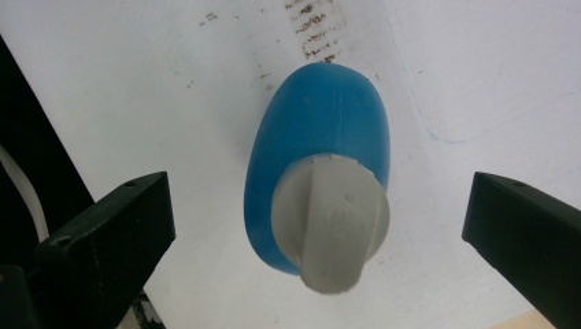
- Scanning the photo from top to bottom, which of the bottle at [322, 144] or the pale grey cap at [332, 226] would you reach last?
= the pale grey cap
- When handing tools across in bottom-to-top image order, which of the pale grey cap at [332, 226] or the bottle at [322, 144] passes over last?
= the bottle
